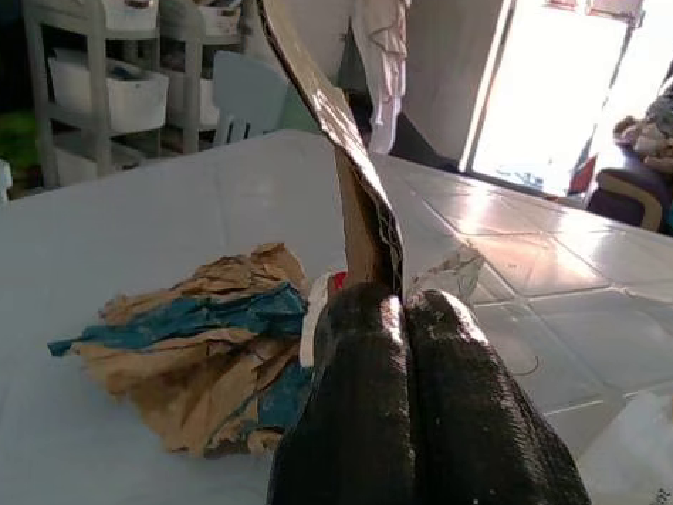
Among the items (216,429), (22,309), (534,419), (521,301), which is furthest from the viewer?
(521,301)

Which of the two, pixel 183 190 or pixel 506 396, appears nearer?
pixel 506 396

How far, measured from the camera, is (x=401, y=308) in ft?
0.294

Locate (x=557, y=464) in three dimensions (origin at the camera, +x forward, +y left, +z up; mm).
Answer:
(62, -24, -23)

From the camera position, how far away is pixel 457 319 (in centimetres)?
8.4

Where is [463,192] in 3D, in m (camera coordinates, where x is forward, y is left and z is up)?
(0.680, -0.150, 0.071)

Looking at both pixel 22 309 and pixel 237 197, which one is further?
pixel 237 197

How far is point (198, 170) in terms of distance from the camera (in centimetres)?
59.0

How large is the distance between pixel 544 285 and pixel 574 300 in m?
0.027

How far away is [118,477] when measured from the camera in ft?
0.745

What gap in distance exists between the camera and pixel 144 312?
0.948 ft

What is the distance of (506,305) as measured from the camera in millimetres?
427

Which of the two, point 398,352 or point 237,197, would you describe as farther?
point 237,197

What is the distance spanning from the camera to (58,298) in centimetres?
33.6

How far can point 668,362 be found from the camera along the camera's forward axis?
387mm

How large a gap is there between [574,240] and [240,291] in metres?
0.410

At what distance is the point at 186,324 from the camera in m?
0.274

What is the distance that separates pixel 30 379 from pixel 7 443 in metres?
0.040

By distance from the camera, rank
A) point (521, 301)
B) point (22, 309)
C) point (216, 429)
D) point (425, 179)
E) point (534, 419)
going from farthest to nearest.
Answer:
point (425, 179) → point (521, 301) → point (22, 309) → point (216, 429) → point (534, 419)

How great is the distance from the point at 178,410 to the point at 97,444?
0.035m

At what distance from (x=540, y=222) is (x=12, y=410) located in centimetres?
52.6

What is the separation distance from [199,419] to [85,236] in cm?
22.9

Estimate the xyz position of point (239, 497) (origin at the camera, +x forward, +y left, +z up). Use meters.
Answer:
(0.223, 0.038, -0.095)
